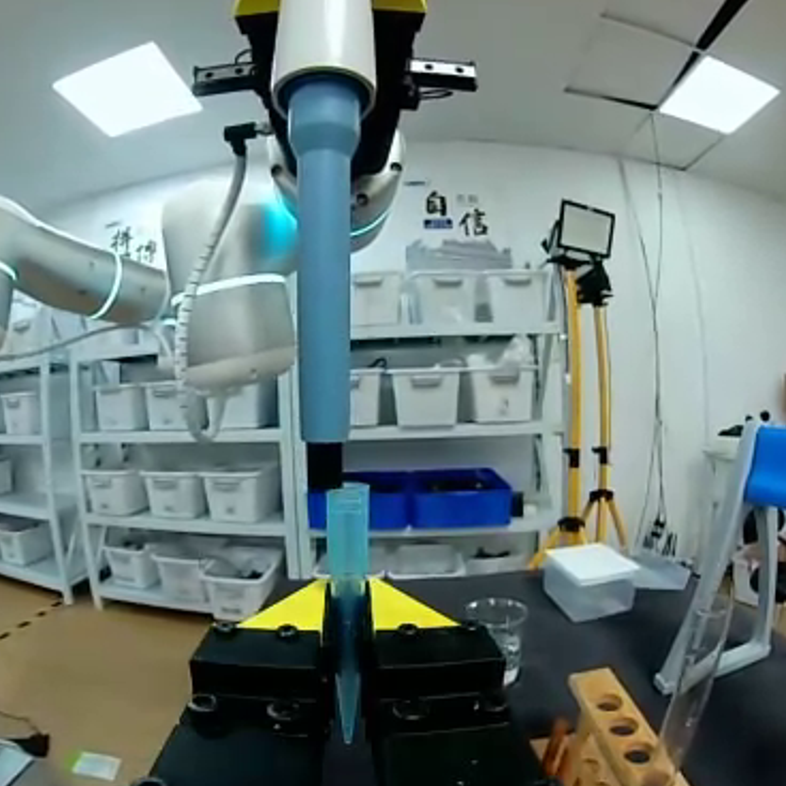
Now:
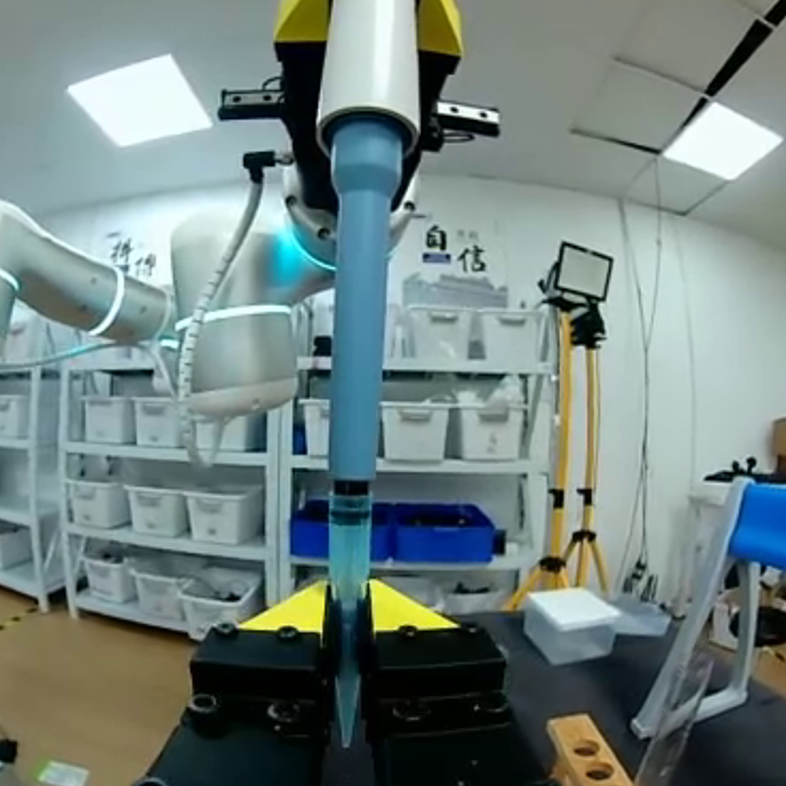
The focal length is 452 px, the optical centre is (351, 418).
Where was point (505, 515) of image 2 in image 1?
[521, 477]
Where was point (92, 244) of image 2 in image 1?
[92, 235]
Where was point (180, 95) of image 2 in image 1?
[167, 81]
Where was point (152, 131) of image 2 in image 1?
[141, 119]
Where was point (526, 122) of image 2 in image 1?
[518, 83]
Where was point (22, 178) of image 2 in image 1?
[17, 177]
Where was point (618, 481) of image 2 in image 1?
[633, 438]
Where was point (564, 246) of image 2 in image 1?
[565, 204]
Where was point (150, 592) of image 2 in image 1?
[173, 576]
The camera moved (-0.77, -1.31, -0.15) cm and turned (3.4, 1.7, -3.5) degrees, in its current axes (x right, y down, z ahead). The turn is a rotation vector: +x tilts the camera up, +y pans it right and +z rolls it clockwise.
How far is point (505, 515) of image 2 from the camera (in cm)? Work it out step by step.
Same point in image 1: (521, 477)
Lens distortion: too large to triangulate
Depth by eye: about 230.4 cm
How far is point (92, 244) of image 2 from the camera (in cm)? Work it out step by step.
Same point in image 1: (92, 235)
Lens distortion: too large to triangulate
Depth by eye: about 258.0 cm
